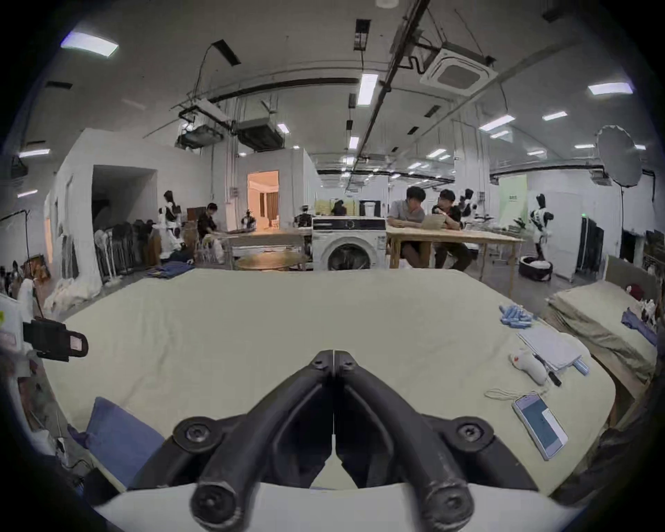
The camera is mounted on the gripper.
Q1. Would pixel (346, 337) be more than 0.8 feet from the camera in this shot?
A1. yes

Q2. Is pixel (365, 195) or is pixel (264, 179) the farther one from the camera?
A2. pixel (365, 195)

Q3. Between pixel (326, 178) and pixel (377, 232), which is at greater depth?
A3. pixel (326, 178)

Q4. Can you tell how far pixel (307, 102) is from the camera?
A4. 18.8 feet

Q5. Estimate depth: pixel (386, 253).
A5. 5.2 feet

